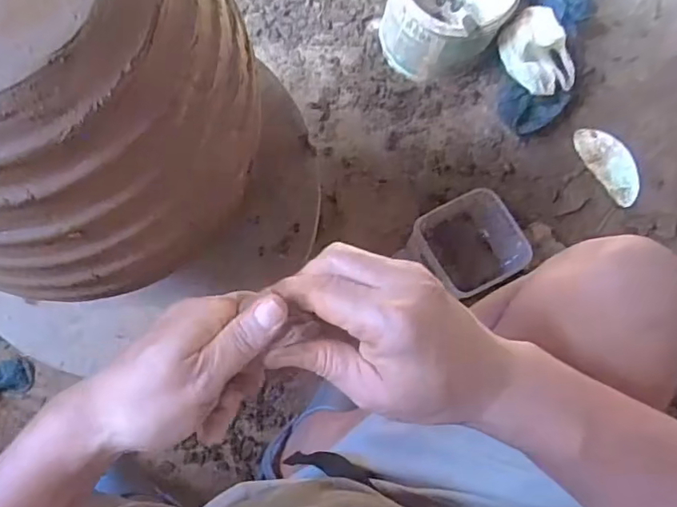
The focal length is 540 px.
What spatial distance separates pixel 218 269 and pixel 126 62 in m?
0.314

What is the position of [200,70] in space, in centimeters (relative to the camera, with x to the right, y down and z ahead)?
(-8.0, -10.3, 31.1)

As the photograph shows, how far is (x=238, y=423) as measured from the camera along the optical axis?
29.83 inches

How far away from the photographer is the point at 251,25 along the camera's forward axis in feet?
3.033

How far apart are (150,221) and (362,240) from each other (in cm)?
57.4

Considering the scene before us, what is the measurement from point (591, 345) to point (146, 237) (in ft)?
1.174

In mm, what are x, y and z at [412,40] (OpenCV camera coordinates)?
(102, -309, 855)

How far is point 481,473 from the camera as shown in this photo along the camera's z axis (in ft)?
1.500

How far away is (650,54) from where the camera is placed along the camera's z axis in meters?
0.951

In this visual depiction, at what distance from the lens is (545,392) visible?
308mm

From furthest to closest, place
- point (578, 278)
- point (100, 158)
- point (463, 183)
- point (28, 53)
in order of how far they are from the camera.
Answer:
point (463, 183)
point (578, 278)
point (100, 158)
point (28, 53)

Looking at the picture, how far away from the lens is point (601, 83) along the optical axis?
3.229ft

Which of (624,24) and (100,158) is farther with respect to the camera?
(624,24)

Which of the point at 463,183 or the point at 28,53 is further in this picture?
the point at 463,183

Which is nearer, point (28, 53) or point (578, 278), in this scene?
point (28, 53)

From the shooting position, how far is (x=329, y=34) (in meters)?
0.940

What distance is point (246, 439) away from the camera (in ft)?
2.486

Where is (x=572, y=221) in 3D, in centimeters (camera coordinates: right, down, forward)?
(35.5, -4.4, 90.1)

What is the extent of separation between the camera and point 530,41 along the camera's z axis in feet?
2.742

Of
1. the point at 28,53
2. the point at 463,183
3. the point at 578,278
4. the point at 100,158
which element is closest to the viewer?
the point at 28,53

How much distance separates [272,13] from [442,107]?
322mm

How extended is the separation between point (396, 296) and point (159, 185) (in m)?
0.154

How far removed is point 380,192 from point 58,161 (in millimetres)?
655
